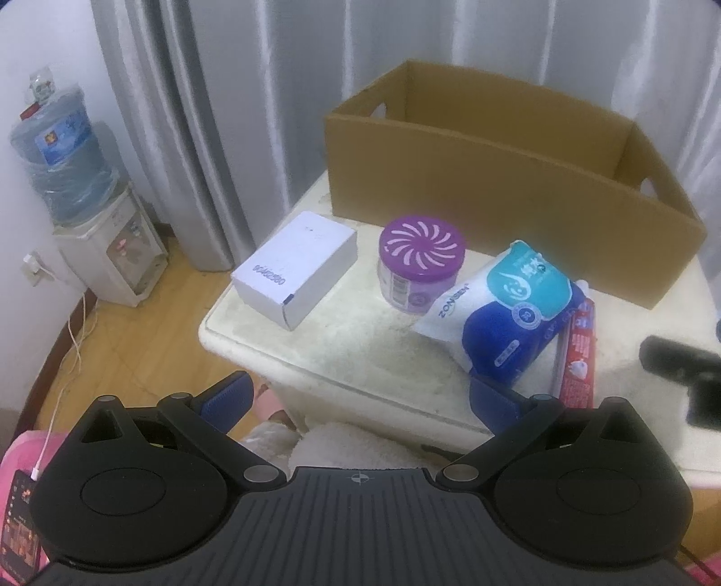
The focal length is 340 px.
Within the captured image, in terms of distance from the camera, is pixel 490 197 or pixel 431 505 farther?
pixel 490 197

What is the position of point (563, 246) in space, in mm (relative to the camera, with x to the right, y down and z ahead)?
(184, -52, 267)

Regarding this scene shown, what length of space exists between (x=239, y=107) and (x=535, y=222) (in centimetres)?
56.6

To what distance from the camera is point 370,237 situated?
0.33 metres

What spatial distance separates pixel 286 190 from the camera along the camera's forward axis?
70.1 cm

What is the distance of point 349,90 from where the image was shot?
0.58 meters

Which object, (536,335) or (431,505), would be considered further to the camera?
(536,335)

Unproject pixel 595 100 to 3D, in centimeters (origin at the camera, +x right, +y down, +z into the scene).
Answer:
(40.1, -34.8, 39.5)

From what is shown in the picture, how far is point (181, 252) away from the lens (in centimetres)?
110.5

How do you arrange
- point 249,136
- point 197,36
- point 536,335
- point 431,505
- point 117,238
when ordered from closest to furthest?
point 431,505 → point 536,335 → point 197,36 → point 249,136 → point 117,238

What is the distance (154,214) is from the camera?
38.28 inches

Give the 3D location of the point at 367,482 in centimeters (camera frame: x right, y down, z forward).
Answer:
(0.1, 3.6, 6.0)

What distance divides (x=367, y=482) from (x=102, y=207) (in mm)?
1044

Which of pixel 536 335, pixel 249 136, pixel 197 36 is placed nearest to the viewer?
pixel 536 335

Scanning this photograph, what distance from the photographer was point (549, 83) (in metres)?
0.42

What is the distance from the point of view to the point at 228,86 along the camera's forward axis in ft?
1.64

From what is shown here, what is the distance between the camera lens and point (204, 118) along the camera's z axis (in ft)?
1.99

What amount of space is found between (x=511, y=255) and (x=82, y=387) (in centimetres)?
118.5

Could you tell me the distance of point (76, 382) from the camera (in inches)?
30.90

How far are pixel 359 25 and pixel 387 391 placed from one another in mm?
620

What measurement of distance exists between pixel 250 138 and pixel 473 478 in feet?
2.29

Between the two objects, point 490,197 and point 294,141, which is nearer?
point 490,197

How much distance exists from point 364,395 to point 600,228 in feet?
0.80
